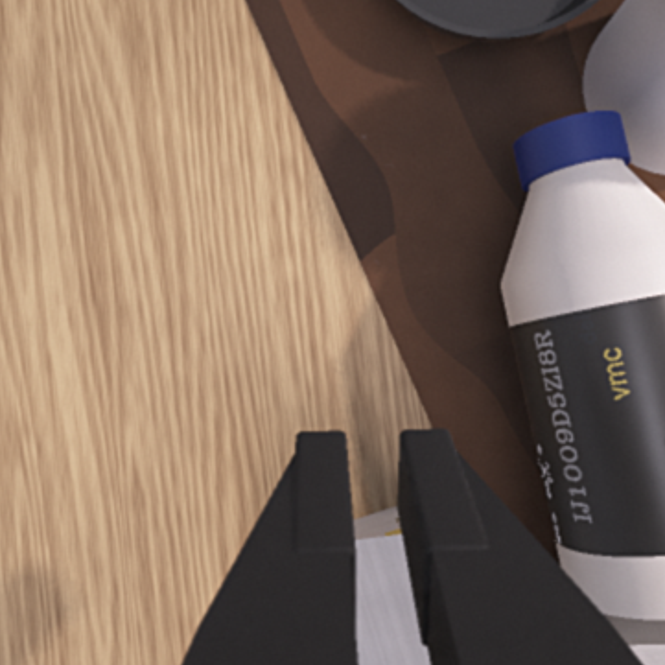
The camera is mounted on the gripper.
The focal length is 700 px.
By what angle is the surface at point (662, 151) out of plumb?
0°
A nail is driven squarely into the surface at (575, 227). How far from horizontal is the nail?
51°
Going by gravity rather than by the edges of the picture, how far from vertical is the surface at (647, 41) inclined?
0°
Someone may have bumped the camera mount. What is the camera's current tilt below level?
86°
